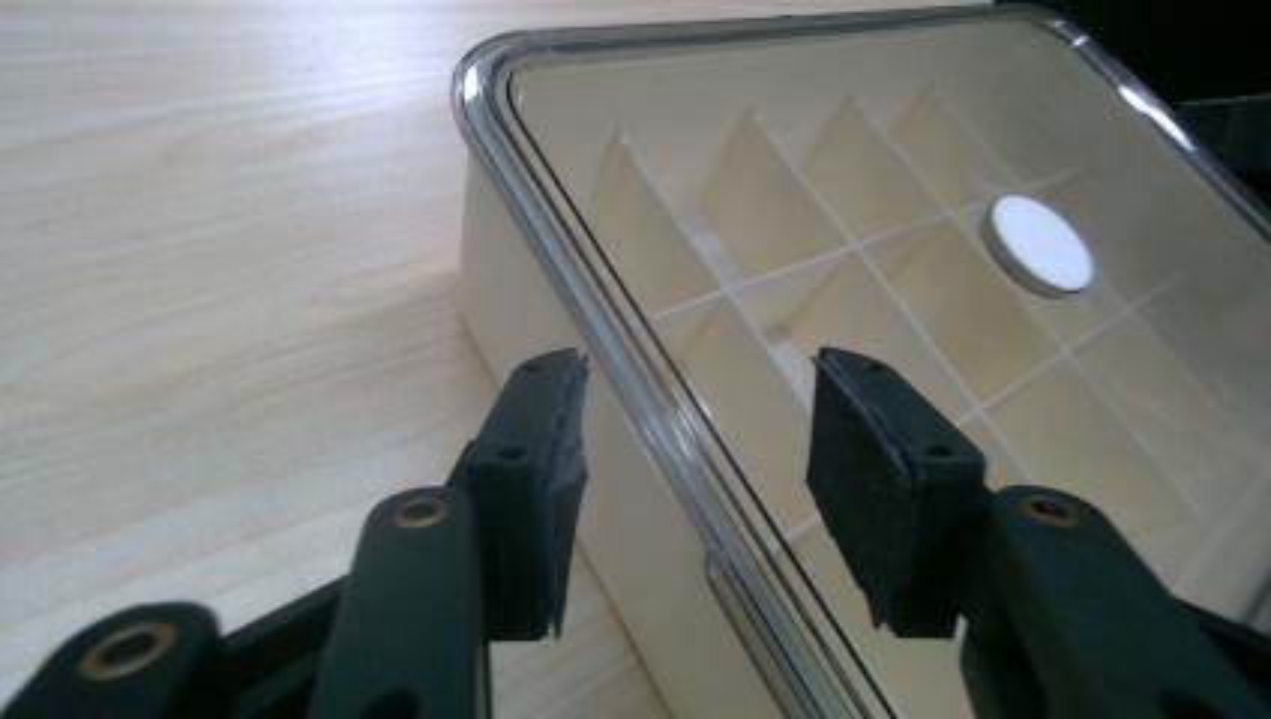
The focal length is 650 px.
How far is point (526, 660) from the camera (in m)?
0.164
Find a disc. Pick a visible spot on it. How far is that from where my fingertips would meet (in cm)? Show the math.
Where the fingertips would meet: at (691, 403), depth ~ 11.4 cm
Disc: at (1038, 244), depth ~ 19.1 cm
Ahead = object depth - fingertip depth = 19.1 - 11.4 = 7.7 cm
Right of the fingertips ~ 10.9 cm
Down from the fingertips ~ -4.2 cm
Distance = sqrt(ahead**2 + right**2 + down**2) = sqrt(7.7**2 + 10.9**2 + (-4.2)**2) = 14.0 cm
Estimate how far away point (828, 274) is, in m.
0.215
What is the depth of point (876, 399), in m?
0.077
